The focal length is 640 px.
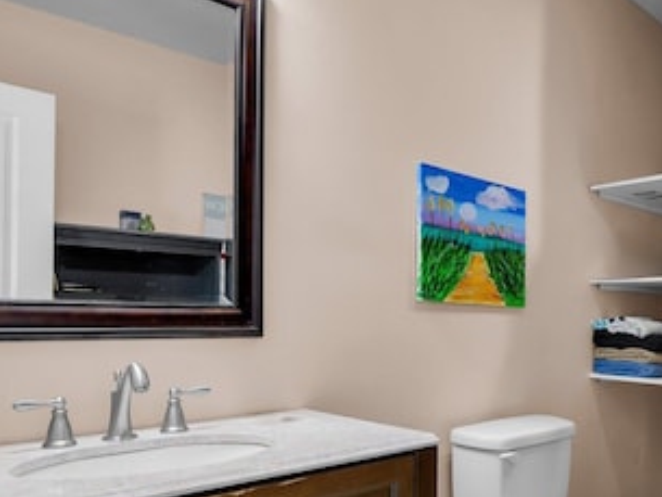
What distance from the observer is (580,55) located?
250 cm

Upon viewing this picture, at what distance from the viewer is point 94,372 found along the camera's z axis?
1.40 meters

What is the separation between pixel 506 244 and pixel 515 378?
471 mm

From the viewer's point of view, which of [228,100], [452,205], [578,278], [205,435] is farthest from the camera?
[578,278]

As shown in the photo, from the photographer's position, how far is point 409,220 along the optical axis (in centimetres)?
191

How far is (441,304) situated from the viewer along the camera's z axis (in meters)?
1.97

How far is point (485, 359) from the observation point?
6.79ft

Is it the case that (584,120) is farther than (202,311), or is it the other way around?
(584,120)

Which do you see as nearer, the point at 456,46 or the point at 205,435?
the point at 205,435

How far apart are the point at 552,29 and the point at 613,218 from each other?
791 mm

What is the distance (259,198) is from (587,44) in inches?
65.1

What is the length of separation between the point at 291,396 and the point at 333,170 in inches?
23.9

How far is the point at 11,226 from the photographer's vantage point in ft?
4.47

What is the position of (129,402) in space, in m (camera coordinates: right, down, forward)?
(-0.39, 0.31, 1.34)

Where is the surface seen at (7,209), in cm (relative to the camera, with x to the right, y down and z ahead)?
(-61, -7, 136)

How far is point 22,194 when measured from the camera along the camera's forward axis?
1381mm

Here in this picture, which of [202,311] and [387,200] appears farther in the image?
[387,200]

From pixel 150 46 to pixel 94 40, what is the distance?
12cm

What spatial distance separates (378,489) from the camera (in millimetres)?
1165

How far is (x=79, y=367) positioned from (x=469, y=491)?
1.13 metres

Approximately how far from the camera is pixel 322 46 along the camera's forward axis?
1.79 metres

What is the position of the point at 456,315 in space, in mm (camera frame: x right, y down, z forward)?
(407, 216, 2004)

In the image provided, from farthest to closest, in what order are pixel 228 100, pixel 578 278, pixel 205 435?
1. pixel 578 278
2. pixel 228 100
3. pixel 205 435
